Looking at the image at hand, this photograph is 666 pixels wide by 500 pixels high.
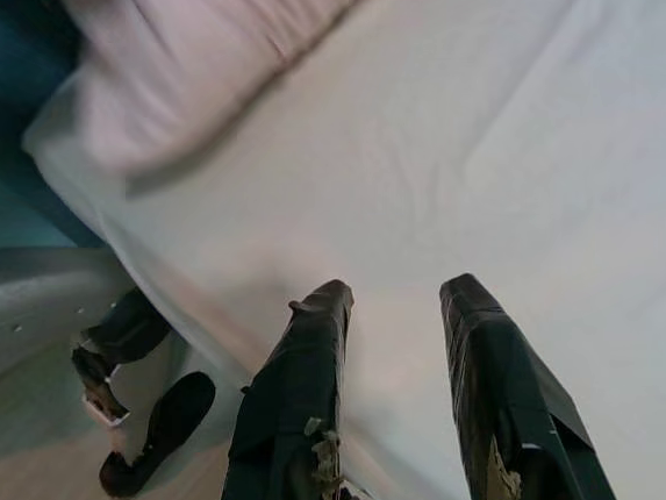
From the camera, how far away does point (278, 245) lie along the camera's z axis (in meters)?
0.339

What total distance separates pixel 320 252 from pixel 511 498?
0.269 meters

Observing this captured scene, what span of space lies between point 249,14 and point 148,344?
0.295 m

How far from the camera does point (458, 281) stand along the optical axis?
0.360ft

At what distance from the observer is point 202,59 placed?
12.26 inches

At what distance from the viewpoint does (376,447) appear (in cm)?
26.5

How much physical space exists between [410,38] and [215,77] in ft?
0.577

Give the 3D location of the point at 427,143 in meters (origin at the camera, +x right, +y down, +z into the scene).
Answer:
(0.071, -0.080, 0.352)

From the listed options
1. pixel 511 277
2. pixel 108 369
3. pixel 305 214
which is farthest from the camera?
pixel 108 369

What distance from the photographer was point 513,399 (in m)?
0.065

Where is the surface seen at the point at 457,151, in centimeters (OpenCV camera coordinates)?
(9.2, -7.2, 34.4)

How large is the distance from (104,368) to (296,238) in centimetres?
22.5

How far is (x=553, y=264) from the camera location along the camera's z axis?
287 mm

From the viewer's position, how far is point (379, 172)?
35.0 centimetres

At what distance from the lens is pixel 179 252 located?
1.137 feet

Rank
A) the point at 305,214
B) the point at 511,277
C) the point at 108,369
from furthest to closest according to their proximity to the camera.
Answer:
1. the point at 108,369
2. the point at 305,214
3. the point at 511,277

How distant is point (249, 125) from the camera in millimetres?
391

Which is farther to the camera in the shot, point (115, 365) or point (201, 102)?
point (115, 365)

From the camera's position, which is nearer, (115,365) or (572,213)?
(572,213)

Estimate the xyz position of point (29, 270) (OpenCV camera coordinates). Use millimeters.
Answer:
(-211, 14, 333)

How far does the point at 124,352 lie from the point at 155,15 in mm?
280

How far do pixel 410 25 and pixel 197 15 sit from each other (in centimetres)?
19.3

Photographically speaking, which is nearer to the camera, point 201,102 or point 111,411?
point 201,102
